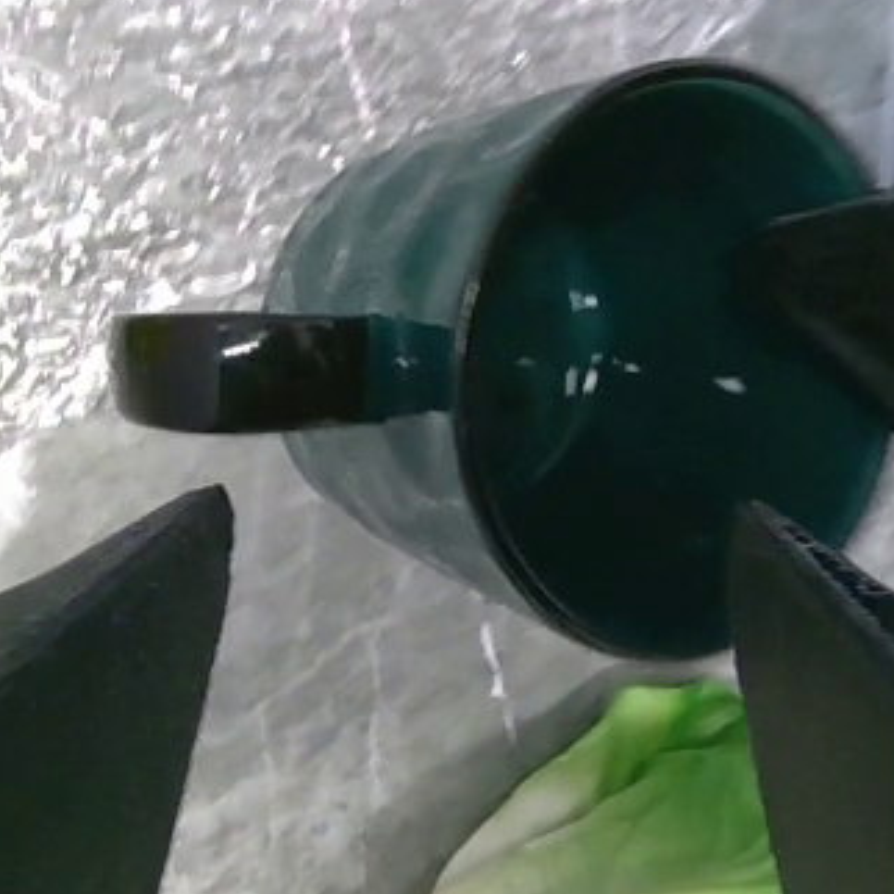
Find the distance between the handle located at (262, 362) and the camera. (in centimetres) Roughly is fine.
approx. 14cm
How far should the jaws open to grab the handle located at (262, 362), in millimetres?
approx. 15mm
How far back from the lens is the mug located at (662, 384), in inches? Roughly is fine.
approx. 8in
